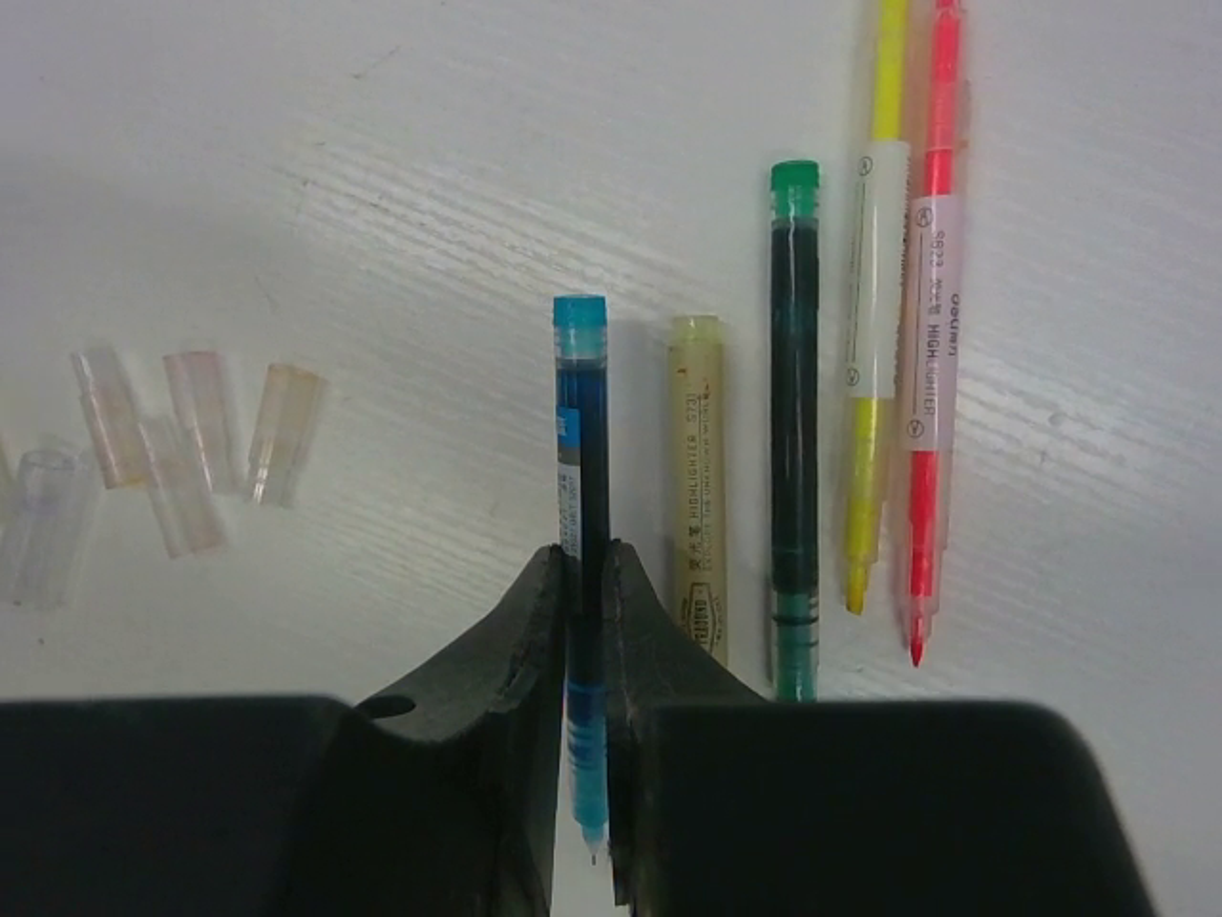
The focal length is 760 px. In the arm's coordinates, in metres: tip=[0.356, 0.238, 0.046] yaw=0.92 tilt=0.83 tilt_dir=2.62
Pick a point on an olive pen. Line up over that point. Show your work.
Olive pen: at (699, 478)
Where the gripper would land: (600, 548)
Offset right in the image ≈ 0.022 m
Offset up in the image ≈ 0.016 m
Image right, in the arm's axes = (cos(yaw), sin(yaw)) = (cos(0.92), sin(0.92)) = (0.606, 0.796)
Image up, in the arm's axes = (-sin(yaw), cos(yaw)) = (-0.796, 0.606)
Move = offset right × image right + offset up × image up = 0.022 × (0.606, 0.796) + 0.016 × (-0.796, 0.606) = (0.001, 0.027) m
New position = tip + move = (0.356, 0.238) + (0.001, 0.027) = (0.357, 0.265) m
Length of the move = √(0.001² + 0.027²) = 0.027 m
Lined up before moving (within 0.02 m)? 0.027 ≥ 0.02, so no
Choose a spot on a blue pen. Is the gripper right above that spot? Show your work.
Blue pen: at (579, 404)
Where the gripper would land: (600, 548)
Offset right in the image ≈ 0.003 m
Offset up in the image ≈ 0.031 m
Image right, in the arm's axes = (cos(yaw), sin(yaw)) = (cos(0.92), sin(0.92)) = (0.606, 0.796)
Image up, in the arm's axes = (-sin(yaw), cos(yaw)) = (-0.796, 0.606)
Move = offset right × image right + offset up × image up = 0.003 × (0.606, 0.796) + 0.031 × (-0.796, 0.606) = (-0.023, 0.021) m
New position = tip + move = (0.356, 0.238) + (-0.023, 0.021) = (0.333, 0.259) m
Length of the move = √((-0.023)² + 0.021²) = 0.031 m
Lined up (within 0.02 m)? 0.031 ≥ 0.02, so no
